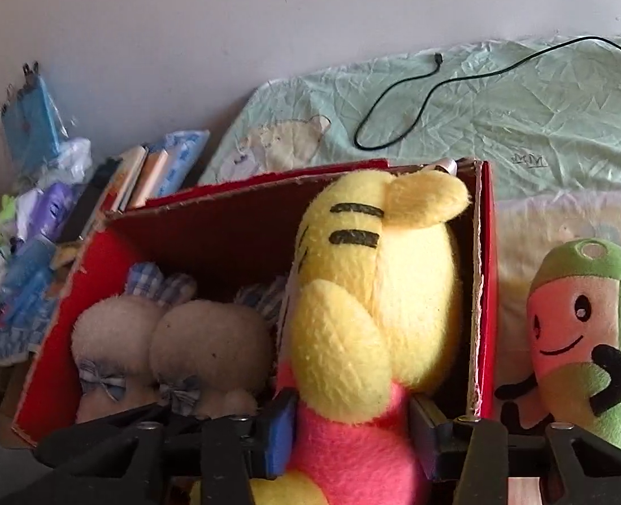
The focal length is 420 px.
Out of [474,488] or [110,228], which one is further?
[110,228]

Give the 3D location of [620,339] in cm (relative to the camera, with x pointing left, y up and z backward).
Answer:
(-15.2, -4.0, -16.5)

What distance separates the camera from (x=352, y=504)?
0.107 metres

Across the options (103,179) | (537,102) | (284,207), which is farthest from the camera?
(103,179)

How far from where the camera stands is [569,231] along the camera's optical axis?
283 millimetres

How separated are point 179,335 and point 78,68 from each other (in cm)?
71.8

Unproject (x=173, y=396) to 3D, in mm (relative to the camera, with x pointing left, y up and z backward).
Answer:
(83, -83, -231)

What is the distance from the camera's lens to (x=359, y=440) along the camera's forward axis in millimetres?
114

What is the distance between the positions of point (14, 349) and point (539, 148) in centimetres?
78.7

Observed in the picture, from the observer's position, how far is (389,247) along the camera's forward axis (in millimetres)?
136

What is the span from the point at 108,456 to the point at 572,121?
1.473 ft

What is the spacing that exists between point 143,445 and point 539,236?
12.09 inches

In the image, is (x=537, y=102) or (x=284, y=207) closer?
(x=284, y=207)

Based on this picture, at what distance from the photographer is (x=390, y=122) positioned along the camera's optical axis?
17.94 inches

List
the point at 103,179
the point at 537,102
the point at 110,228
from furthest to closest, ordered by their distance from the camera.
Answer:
the point at 103,179 → the point at 537,102 → the point at 110,228

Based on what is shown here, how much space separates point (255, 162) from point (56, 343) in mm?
321

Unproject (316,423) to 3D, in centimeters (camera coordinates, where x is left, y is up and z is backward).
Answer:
(-0.1, -5.0, -11.7)

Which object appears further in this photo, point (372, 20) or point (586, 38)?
point (372, 20)

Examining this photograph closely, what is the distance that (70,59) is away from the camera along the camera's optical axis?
26.37 inches

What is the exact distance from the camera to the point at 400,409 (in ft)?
0.391

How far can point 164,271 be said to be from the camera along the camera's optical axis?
0.358 meters

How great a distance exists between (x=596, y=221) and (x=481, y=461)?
29.1 centimetres

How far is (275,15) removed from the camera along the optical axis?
0.552 meters
